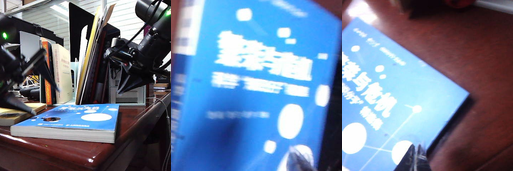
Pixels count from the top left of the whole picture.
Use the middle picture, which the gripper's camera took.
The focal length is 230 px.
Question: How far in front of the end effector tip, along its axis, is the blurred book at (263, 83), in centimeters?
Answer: 6.6

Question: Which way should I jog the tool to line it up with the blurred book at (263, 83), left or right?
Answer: right

